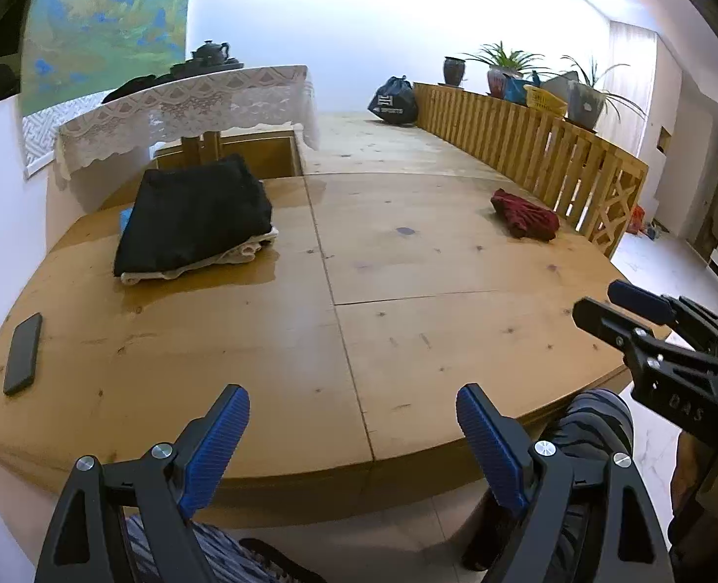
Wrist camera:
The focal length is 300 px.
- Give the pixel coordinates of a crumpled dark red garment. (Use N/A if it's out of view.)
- <525, 215>
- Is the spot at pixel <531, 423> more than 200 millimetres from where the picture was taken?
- Yep.
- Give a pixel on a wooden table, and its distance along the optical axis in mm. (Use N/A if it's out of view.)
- <407, 324>, 357 millimetres
